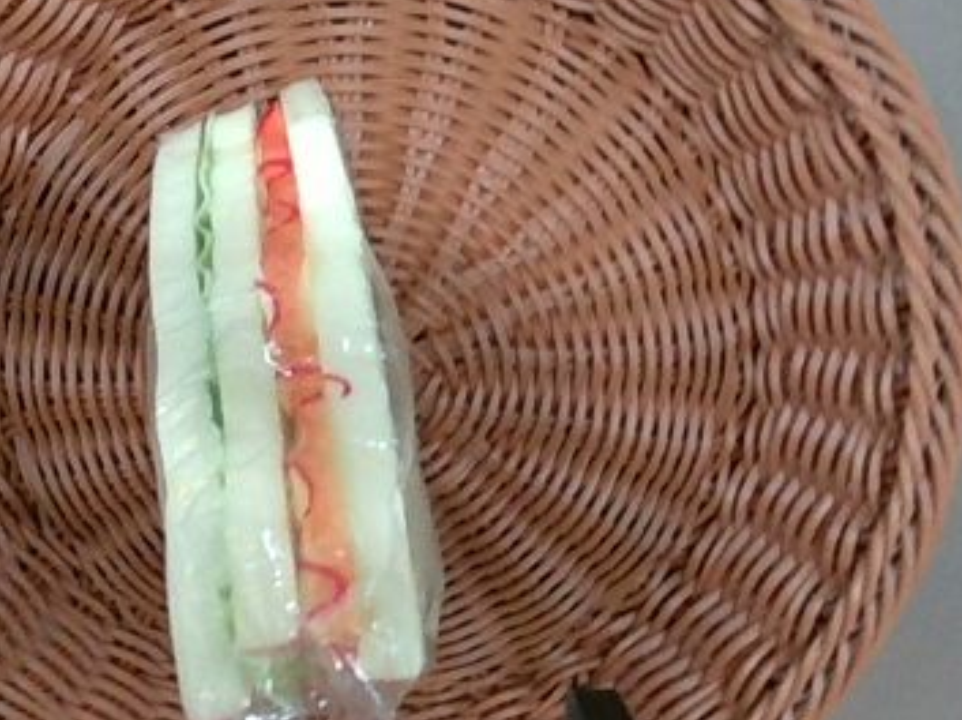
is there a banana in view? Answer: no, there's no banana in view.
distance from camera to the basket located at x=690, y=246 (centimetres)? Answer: 28.3
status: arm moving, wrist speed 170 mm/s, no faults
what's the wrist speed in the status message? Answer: 170 mm/s
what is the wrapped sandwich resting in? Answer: a brown wicker basket
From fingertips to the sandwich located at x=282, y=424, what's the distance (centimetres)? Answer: 6.6
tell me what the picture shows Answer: a sandwich in clear plastic wrap sits in a round brown wicker basket, with a dark gripper tip at the bottom edge.
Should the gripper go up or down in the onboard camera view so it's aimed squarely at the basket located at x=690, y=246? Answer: up
